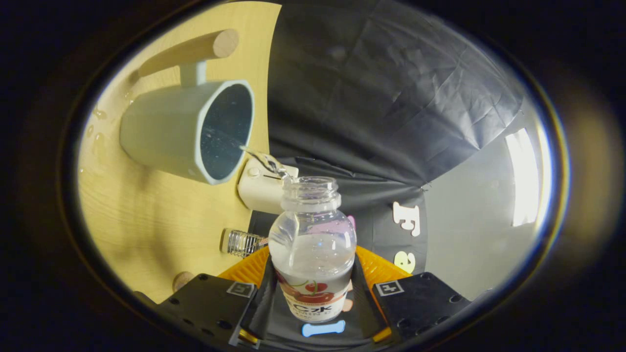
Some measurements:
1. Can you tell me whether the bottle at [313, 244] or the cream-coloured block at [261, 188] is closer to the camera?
bottle
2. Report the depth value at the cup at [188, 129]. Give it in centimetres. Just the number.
4.8
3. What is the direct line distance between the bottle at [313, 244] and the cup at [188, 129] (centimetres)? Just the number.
9.8
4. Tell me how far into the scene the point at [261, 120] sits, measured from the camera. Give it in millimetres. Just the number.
559
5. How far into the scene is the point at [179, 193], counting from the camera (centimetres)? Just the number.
17.5
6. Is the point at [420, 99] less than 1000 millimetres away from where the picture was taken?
Yes.
